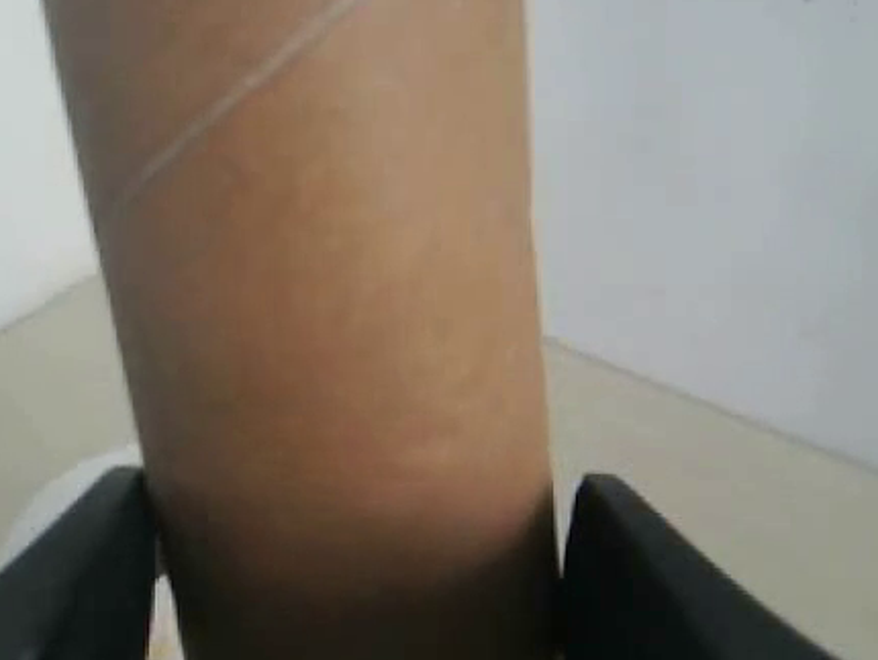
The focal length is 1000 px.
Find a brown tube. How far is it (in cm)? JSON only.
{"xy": [282, 5], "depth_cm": 7.7}
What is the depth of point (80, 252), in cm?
92.4
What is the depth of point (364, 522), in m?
0.094
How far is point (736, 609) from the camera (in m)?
0.087
